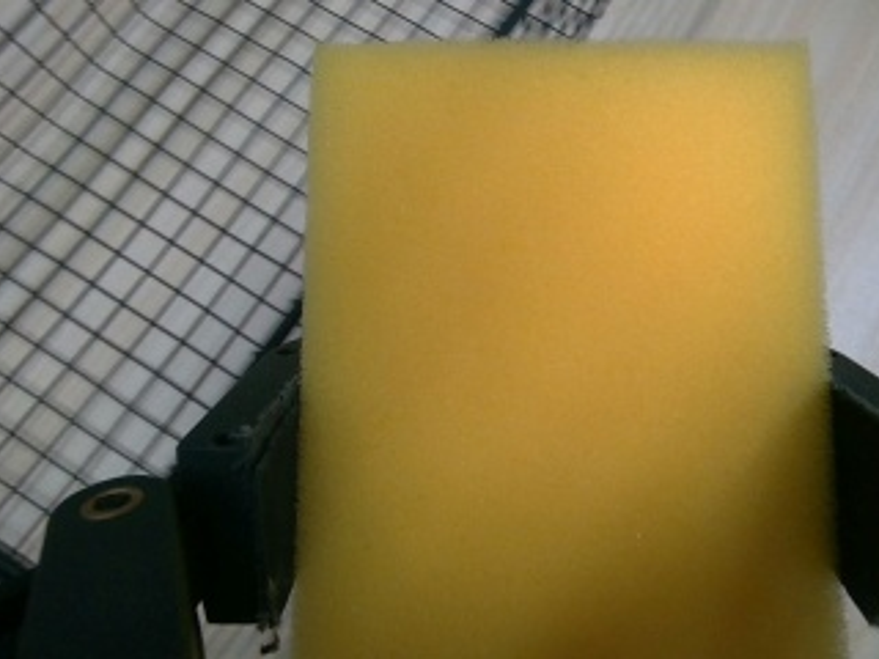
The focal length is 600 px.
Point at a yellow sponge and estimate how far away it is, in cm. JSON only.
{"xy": [564, 506], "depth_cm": 7.3}
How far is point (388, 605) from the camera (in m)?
0.072
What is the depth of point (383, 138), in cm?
7.5
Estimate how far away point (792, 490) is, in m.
0.074
